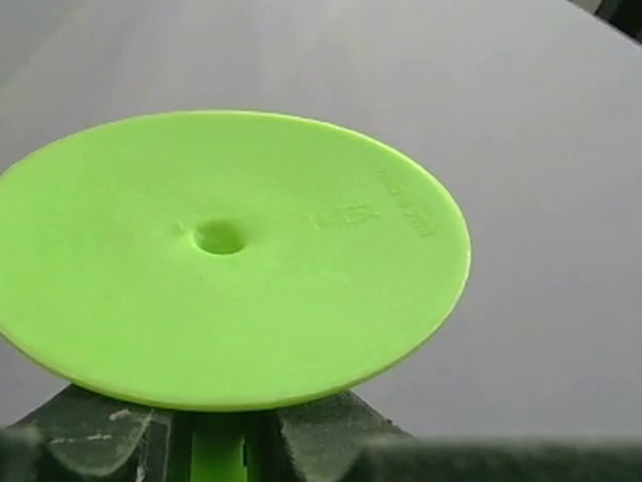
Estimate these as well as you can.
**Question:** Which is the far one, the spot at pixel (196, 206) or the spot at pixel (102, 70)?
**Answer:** the spot at pixel (102, 70)

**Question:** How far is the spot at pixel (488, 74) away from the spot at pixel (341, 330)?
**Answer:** 0.62 m

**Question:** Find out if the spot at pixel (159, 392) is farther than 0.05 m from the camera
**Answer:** yes

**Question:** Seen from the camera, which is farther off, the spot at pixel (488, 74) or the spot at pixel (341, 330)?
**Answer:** the spot at pixel (488, 74)

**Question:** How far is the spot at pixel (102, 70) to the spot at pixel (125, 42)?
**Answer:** 0.04 m

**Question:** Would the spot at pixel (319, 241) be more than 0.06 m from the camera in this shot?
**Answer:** yes

